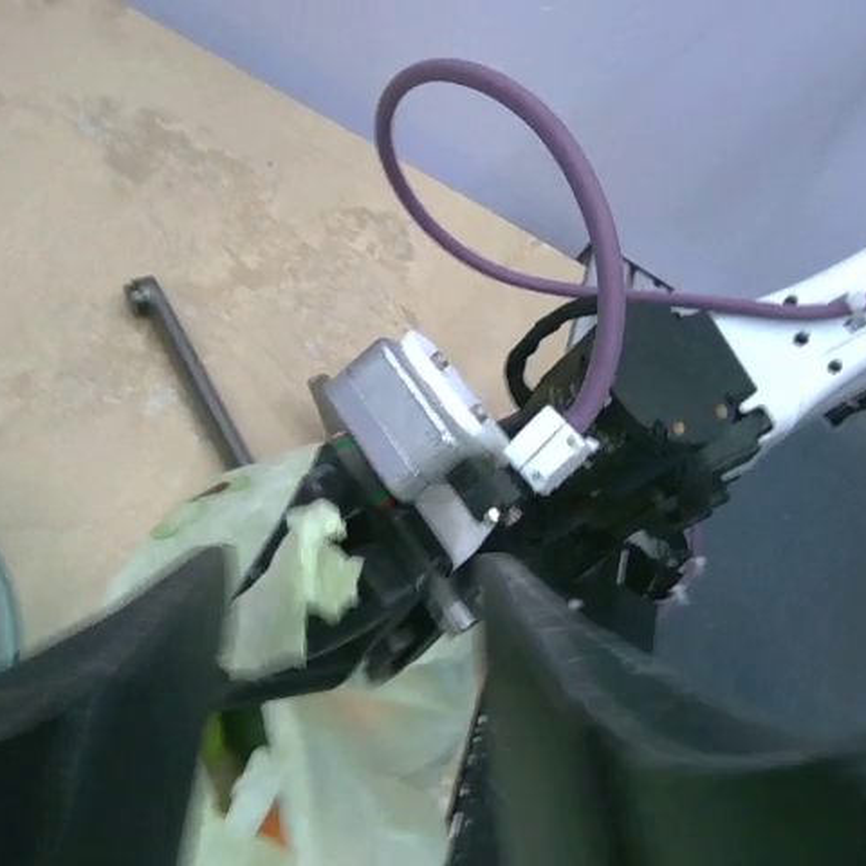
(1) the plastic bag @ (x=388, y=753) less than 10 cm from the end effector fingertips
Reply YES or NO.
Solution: NO
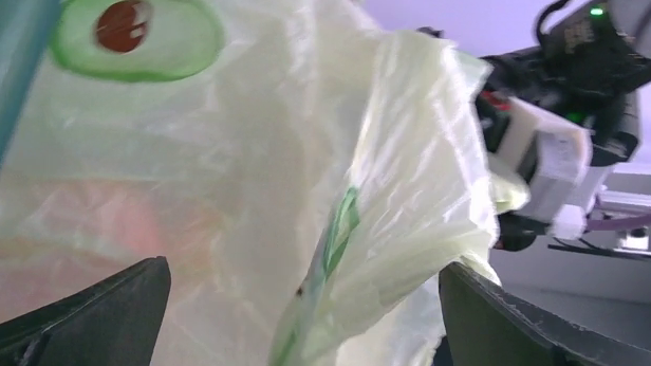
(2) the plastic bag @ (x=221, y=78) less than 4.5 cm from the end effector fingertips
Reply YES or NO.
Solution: NO
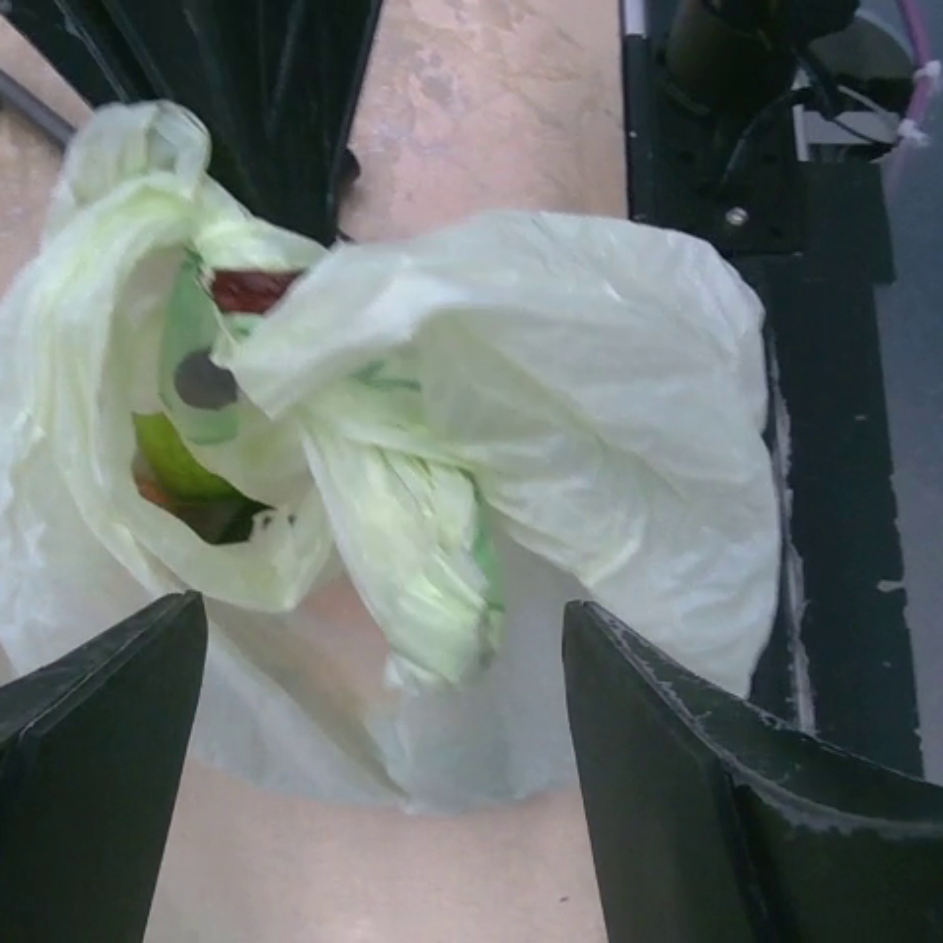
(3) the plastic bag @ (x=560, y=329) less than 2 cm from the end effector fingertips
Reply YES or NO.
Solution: NO
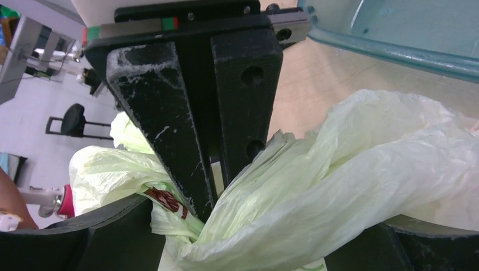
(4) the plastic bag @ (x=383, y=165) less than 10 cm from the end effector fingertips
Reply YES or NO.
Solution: YES
